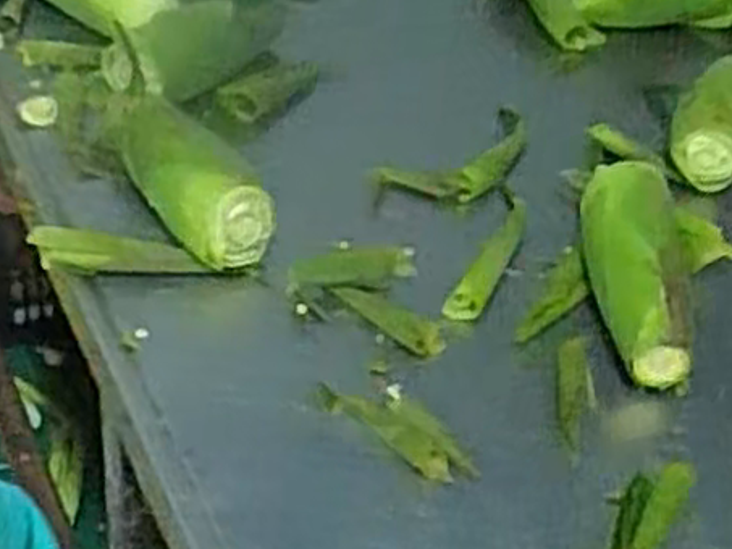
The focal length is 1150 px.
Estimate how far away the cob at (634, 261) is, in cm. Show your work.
Opposite edges: (614, 161), (662, 390)
Real span ~ 18.1 cm
Apparent span = sqrt((662 - 614)**2 + (390 - 161)**2) = 234 px
Distance = focal length * real span / apparent span = 1150 * 18.1 / 234 = 89.0 cm
